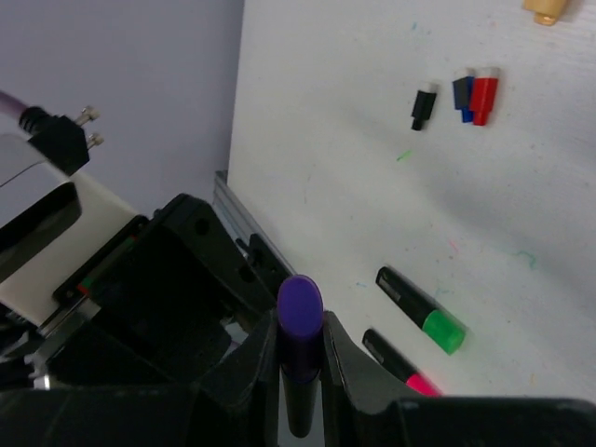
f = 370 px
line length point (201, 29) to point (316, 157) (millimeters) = 324
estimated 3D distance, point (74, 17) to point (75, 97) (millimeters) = 112
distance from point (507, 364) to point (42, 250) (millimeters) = 320
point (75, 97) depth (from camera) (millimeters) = 558
